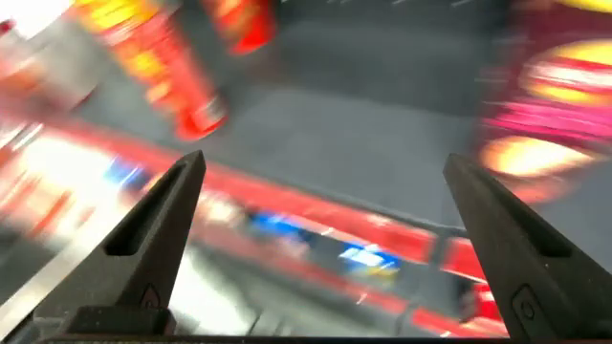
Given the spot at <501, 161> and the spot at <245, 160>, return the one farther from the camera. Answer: The spot at <245, 160>
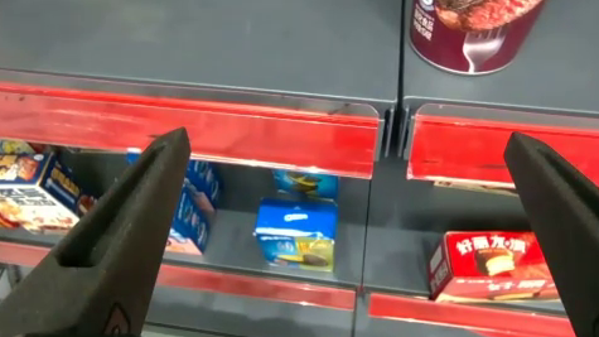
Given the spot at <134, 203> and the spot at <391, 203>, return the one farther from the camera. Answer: The spot at <391, 203>
